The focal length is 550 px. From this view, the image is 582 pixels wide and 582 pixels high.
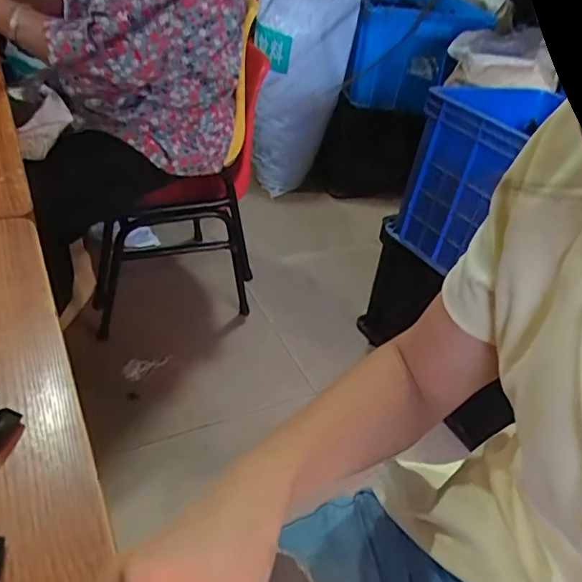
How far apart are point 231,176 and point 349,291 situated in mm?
514

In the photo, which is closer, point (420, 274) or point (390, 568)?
point (390, 568)

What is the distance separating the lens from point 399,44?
1782 millimetres

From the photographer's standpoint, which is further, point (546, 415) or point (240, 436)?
point (240, 436)

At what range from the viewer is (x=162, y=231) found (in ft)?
5.025

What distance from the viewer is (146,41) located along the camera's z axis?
843 mm

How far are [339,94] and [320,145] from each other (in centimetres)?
18.2

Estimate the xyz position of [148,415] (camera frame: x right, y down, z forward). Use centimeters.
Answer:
(-28.8, 25.2, 110.9)

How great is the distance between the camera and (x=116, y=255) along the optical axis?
1.167m

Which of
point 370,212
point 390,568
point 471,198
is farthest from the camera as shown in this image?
point 370,212

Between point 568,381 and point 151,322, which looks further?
point 151,322

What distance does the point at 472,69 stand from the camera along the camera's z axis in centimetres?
127.0

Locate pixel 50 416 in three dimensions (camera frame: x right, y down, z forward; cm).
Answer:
(-15.9, 8.2, 36.1)

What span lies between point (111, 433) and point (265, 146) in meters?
1.104

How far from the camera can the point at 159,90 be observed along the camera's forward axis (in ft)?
3.141

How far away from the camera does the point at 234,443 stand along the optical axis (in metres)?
1.065

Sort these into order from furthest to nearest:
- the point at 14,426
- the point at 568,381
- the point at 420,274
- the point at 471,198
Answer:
the point at 420,274 > the point at 471,198 > the point at 14,426 > the point at 568,381

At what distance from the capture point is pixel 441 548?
371mm

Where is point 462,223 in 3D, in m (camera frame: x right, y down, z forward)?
(0.324, -0.127, 1.030)

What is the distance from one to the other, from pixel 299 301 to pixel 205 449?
527mm

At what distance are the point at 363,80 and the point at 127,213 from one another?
1.118m

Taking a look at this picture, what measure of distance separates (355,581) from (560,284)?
0.849 feet

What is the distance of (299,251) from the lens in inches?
64.19
